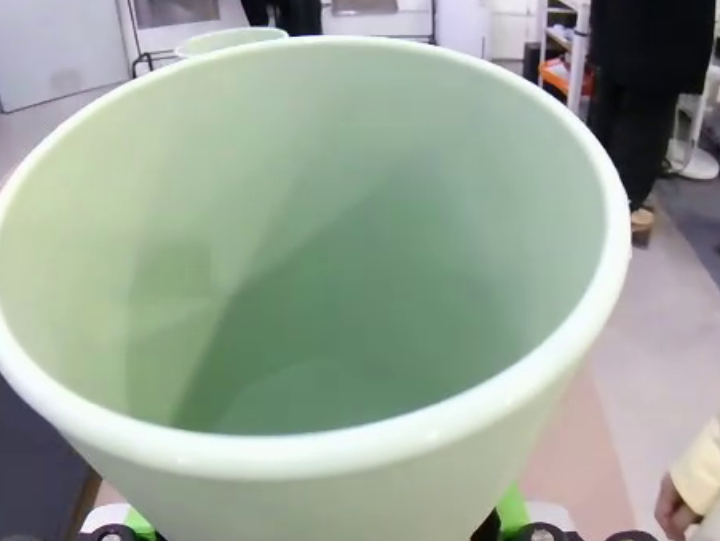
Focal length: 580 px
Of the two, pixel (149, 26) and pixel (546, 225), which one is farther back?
pixel (149, 26)

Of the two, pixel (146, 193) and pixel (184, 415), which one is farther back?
pixel (184, 415)

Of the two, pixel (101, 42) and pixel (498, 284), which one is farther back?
pixel (101, 42)

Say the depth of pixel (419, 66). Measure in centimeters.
approximately 10.2 centimeters

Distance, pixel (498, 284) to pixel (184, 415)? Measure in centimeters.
approximately 7.9 centimeters

